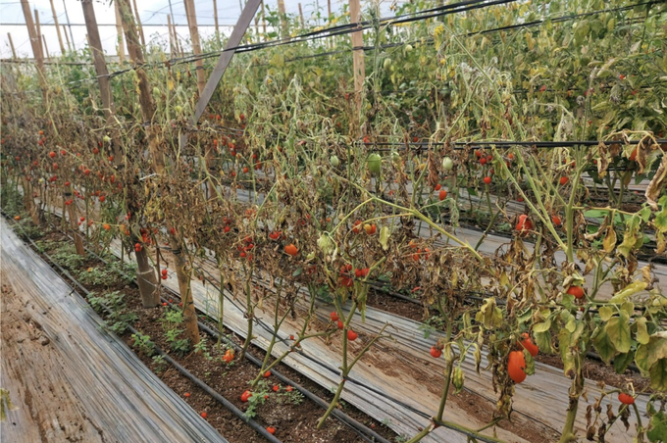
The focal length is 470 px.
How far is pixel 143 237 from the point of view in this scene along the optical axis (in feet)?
8.05

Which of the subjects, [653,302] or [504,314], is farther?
[504,314]

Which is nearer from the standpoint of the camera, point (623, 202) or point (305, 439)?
point (305, 439)

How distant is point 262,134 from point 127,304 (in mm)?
1501

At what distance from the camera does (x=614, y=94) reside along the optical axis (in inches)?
58.2

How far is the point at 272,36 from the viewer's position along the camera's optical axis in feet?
16.9

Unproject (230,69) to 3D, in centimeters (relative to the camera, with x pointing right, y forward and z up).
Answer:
(-106, 485, 157)

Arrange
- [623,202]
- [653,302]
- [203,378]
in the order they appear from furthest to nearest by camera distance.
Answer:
1. [623,202]
2. [203,378]
3. [653,302]

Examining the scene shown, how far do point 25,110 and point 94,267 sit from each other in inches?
73.8

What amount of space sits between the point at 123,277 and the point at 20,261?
3.76 feet

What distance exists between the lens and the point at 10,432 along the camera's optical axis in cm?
195

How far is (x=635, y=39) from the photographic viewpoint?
2.40 m

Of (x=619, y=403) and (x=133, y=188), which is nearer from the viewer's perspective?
(x=619, y=403)

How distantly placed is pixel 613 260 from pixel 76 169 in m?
3.35

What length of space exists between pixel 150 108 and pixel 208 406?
137 cm

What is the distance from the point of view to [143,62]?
2.08m

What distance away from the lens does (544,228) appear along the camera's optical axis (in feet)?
4.77

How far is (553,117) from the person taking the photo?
2855mm

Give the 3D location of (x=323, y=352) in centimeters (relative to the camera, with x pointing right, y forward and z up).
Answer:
(-5, 228, -63)

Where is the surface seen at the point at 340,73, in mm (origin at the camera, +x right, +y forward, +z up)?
(73, 4691, 1477)

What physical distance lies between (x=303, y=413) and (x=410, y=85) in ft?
9.73

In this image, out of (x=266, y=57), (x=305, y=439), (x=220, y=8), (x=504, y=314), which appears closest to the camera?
(x=504, y=314)

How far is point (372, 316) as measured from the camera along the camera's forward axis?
255 cm
